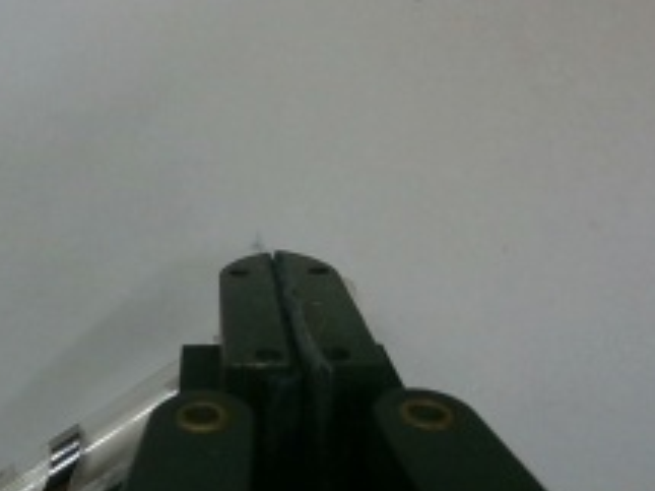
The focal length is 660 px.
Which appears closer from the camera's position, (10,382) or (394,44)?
(10,382)

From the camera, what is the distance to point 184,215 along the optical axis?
128mm

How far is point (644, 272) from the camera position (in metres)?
0.143

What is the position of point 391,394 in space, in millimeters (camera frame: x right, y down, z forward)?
(6, 15, 67)

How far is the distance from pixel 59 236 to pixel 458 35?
102mm

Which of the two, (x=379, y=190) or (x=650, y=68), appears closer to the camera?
(x=379, y=190)

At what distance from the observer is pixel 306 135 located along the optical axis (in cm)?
14.2

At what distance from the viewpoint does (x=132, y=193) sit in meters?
0.128

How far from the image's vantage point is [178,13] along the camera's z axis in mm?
149

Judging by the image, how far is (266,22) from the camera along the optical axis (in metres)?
0.153

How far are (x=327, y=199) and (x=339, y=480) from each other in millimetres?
76

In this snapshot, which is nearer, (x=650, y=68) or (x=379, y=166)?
(x=379, y=166)

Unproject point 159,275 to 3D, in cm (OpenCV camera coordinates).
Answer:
(-3.2, 0.6, 12.2)

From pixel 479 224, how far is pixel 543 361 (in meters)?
0.029

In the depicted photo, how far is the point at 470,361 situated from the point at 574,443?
0.022 metres

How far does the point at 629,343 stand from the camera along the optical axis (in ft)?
0.445

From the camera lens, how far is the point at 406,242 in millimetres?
135

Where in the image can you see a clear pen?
(35, 486)
